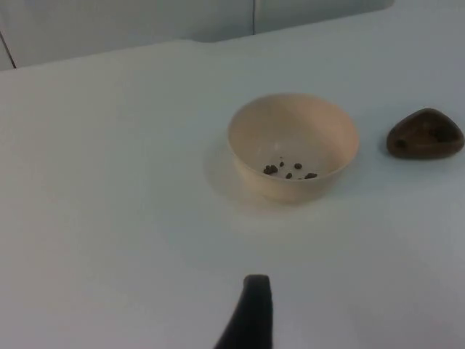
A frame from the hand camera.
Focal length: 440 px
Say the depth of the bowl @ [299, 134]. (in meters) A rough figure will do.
0.56
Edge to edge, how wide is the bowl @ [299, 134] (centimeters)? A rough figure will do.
14
